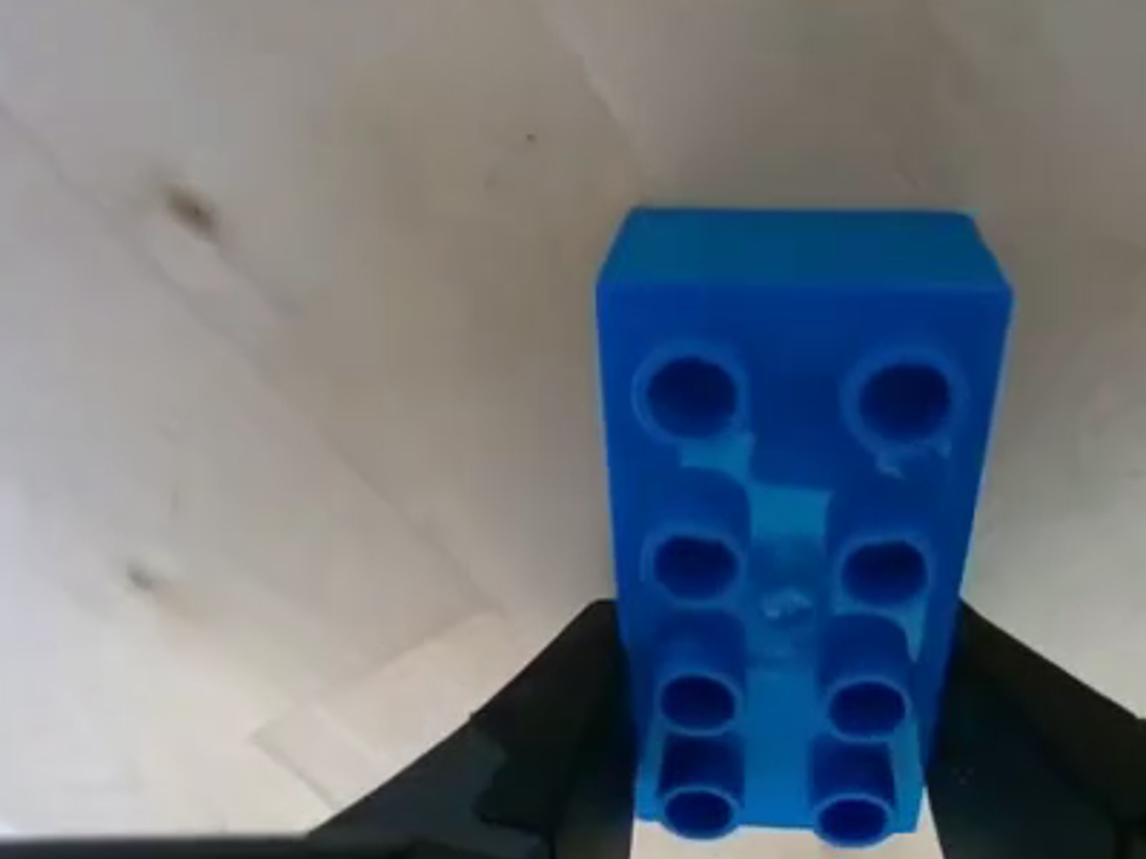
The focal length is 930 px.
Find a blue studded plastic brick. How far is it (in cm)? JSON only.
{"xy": [792, 548], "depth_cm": 8.6}
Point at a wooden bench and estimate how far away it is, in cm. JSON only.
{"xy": [130, 393], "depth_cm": 11.2}
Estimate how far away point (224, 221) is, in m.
0.099
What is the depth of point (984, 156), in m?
0.089
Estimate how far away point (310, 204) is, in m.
0.097
